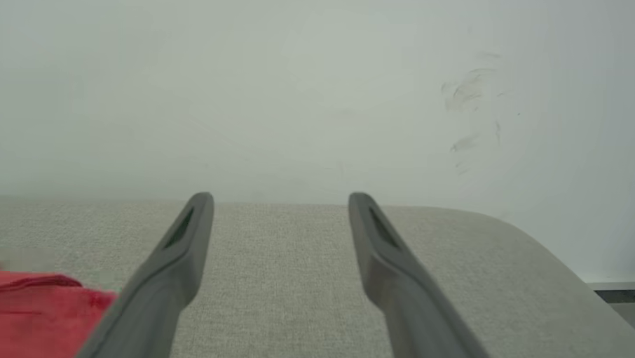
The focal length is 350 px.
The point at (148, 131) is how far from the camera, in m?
I'd estimate 0.542 m.
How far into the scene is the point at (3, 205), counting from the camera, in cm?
34.8 cm.
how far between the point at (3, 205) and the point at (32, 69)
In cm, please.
Estimated: 25.3 cm.
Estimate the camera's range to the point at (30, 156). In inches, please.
Estimated at 21.0 in.
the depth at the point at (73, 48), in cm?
Around 47.4 cm.
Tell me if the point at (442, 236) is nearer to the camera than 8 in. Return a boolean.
false
